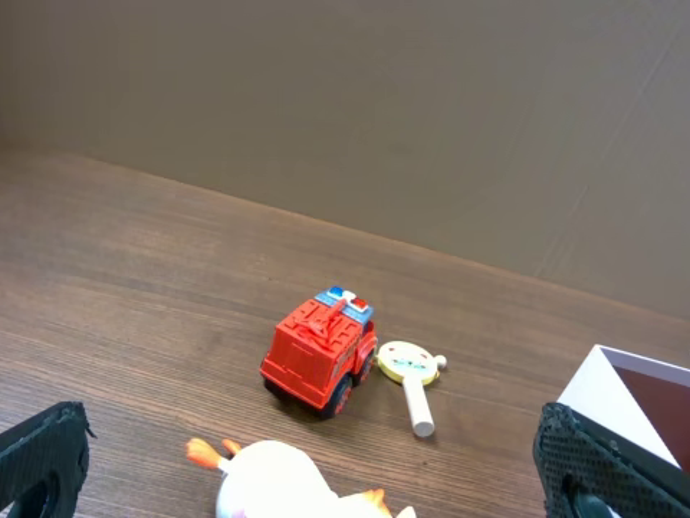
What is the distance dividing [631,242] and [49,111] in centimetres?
77.2

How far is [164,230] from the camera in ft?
1.627

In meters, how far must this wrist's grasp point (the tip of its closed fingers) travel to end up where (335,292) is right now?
0.253

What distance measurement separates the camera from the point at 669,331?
610mm

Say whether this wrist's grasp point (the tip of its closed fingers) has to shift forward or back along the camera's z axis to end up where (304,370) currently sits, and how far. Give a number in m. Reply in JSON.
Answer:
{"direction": "forward", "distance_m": 0.210}

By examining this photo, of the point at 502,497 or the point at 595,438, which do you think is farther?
the point at 502,497

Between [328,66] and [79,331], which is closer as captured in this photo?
[79,331]

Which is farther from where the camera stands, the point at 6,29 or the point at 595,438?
the point at 6,29

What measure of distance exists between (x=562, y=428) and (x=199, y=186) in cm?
59.7

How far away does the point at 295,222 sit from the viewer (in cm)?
60.1

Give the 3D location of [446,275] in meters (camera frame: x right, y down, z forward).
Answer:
(0.123, 0.020, 0.581)

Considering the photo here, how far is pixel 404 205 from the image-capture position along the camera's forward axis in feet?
2.005

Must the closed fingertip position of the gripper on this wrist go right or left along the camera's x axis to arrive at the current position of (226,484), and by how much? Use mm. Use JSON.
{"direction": "left", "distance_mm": 53}

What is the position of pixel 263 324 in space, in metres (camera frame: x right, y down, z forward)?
(-0.071, 0.057, 0.403)

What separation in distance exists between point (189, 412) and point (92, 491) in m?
0.073

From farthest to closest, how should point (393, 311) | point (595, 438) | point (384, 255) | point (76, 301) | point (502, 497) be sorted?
point (384, 255) → point (393, 311) → point (76, 301) → point (502, 497) → point (595, 438)

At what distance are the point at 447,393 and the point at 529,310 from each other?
22.1cm

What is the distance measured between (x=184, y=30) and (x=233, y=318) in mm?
356

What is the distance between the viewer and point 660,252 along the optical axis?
2.020 ft

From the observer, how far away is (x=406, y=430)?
34.1 centimetres

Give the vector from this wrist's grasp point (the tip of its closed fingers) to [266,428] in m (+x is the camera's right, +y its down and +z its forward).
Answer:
(-0.045, 0.079, 0.213)

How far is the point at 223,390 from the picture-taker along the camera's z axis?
0.325 metres

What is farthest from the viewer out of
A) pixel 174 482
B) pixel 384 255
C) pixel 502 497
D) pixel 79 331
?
pixel 384 255

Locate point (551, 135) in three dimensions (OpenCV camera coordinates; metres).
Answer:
(0.239, -0.143, 0.558)

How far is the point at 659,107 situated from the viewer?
21.07 inches

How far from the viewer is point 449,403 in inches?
14.94

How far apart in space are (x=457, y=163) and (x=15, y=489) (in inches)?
22.31
